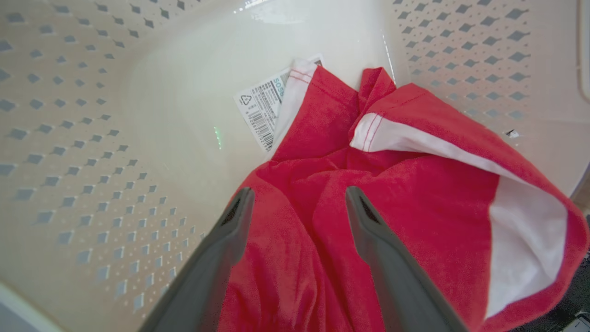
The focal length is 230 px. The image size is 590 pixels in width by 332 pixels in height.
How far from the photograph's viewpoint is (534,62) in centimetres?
12.1

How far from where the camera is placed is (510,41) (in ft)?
0.418

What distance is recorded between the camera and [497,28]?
130 millimetres

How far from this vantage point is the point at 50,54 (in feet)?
0.327

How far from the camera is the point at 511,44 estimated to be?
0.128 meters

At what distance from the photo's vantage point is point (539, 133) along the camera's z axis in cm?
13.2

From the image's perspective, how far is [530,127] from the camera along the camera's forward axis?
13.6 centimetres

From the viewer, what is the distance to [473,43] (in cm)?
14.7

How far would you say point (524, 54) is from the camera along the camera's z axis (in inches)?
4.85
